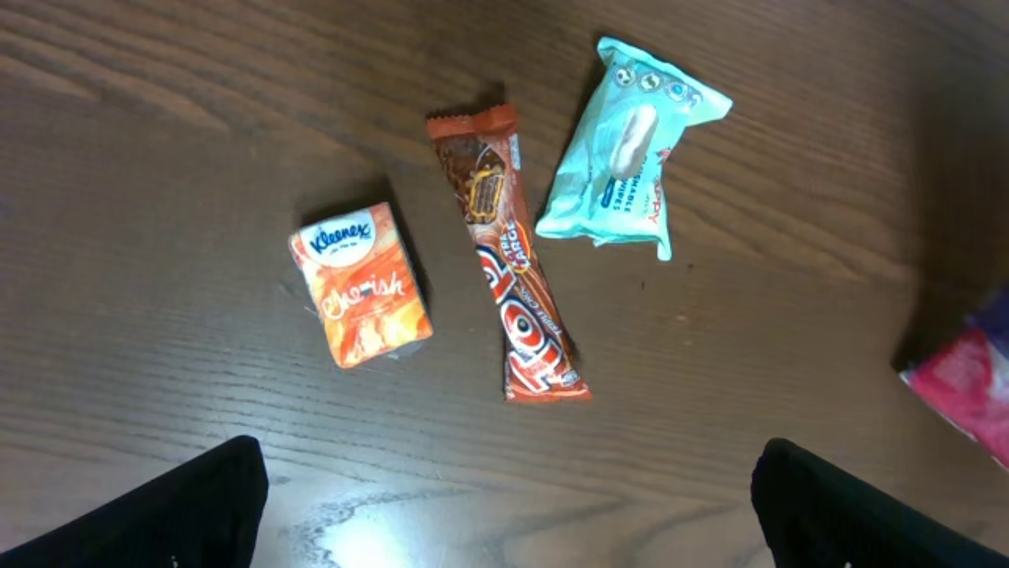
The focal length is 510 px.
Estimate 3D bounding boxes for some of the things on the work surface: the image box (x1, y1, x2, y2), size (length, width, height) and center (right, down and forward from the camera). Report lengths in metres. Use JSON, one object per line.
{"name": "red snack bar", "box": [427, 104, 591, 402], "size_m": [0.170, 0.045, 0.034], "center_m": [0.002, -0.014, 0.293]}
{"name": "light blue plastic packet", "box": [536, 38, 732, 260], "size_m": [0.118, 0.074, 0.048], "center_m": [0.074, -0.075, 0.301]}

